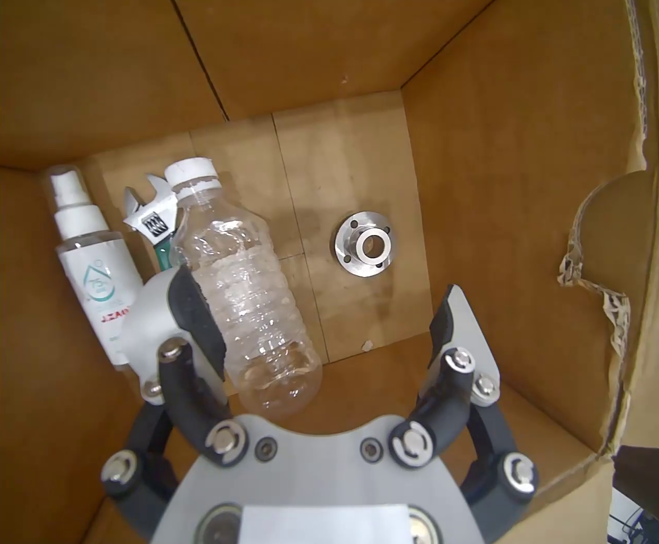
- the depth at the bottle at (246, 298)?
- 15.7 cm
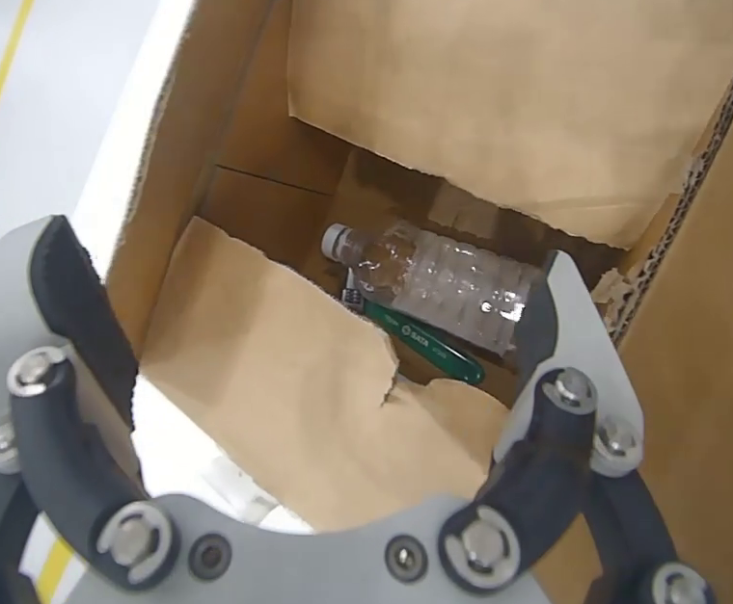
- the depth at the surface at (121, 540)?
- 5.9 cm
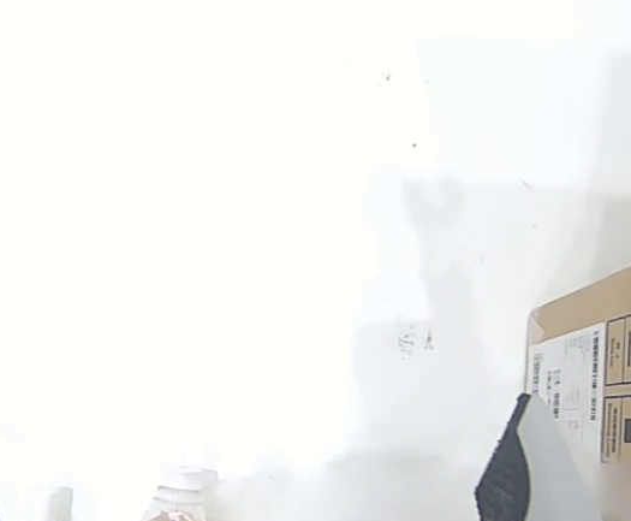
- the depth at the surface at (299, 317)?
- 41.0 cm
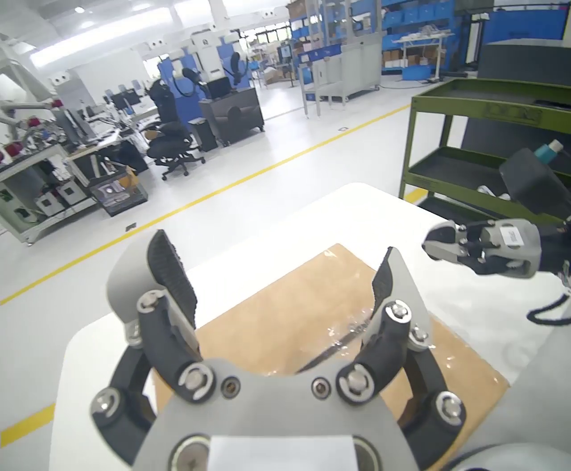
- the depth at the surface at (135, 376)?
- 7.3 cm
